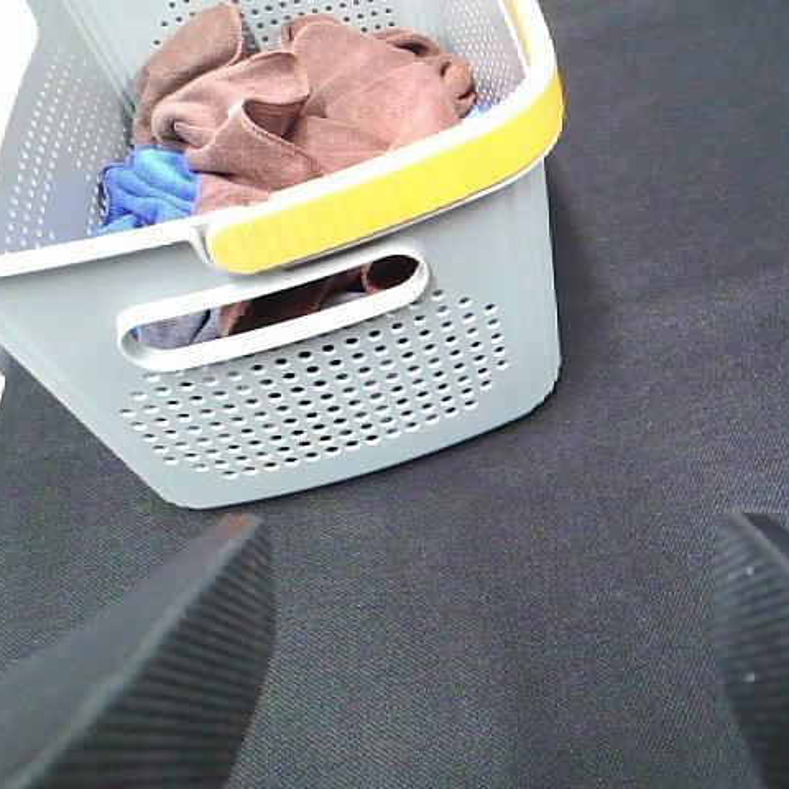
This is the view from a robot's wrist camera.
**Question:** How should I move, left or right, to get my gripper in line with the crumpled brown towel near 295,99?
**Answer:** Left

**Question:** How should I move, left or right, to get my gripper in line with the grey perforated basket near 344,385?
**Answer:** Left

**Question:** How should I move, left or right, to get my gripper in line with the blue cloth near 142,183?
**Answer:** Left

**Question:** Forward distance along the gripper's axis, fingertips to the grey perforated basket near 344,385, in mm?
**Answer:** About 238 mm

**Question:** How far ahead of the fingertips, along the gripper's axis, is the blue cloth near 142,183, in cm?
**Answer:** About 39.0 cm

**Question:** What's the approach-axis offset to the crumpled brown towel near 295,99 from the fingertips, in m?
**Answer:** About 0.397 m

